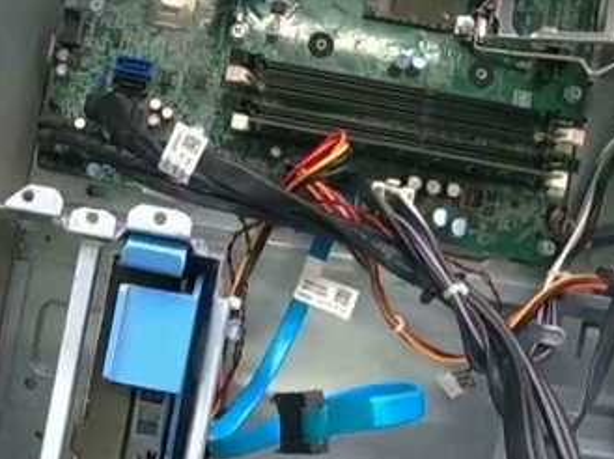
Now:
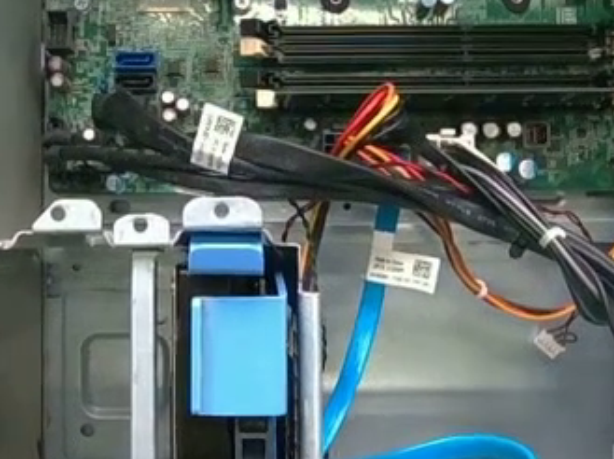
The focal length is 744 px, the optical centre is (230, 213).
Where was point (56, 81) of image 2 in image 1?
[61, 70]
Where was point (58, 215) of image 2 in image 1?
[28, 197]
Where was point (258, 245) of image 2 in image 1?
[183, 252]
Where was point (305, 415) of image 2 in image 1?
[198, 397]
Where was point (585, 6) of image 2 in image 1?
[539, 93]
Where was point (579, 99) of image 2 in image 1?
[515, 175]
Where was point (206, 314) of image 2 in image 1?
[129, 300]
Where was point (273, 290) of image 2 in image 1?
[190, 291]
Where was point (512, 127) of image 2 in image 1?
[452, 188]
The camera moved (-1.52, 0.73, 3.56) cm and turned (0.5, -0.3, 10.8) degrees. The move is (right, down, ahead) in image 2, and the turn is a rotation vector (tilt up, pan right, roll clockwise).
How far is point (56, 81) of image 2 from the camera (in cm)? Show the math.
Same point in image 1: (61, 70)
Lens distortion: small
With the camera's turn undone = (61, 70) rotated by (-0.5, 0.3, -10.8) degrees = (42, 111)
Disparity in y = 111 - 81 = 30 px
Pixels from centre = 111 - 213 = -102 px
Depth = (focal length * move down - pixels from centre * move ahead) / disparity = (744 * 0.73 - (-102) * 3.56) / 30 = (543.12 - (-363.12)) / 30 = 906.24 / 30 = 30.2 cm
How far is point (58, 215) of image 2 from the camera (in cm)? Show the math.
Same point in image 1: (28, 197)
Lens distortion: small
With the camera's turn undone = (28, 197) rotated by (-0.5, 0.3, -10.8) degrees = (33, 241)
Disparity in y = 241 - 215 = 26 px
Pixels from centre = 241 - 213 = 28 px
Depth = (focal length * move down - pixels from centre * move ahead) / disparity = (744 * 0.73 - 28 * 3.56) / 26 = (543.12 - 99.68) / 26 = 443.44 / 26 = 17.1 cm
